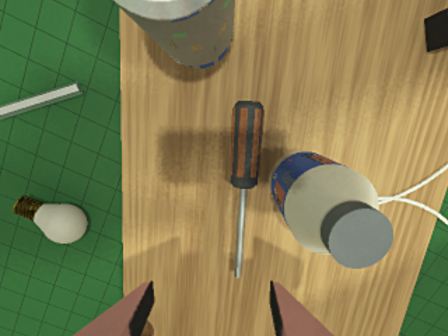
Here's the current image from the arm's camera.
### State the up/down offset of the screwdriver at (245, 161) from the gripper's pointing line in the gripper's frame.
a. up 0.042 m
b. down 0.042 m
a.

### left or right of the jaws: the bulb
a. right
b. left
b.

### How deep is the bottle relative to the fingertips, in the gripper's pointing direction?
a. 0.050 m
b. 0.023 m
b.

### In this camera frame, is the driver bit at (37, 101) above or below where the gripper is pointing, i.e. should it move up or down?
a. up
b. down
a.

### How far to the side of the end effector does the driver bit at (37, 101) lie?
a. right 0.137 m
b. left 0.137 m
b.

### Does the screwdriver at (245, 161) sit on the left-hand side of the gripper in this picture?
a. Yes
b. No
b.

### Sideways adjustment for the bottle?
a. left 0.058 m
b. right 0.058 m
b.

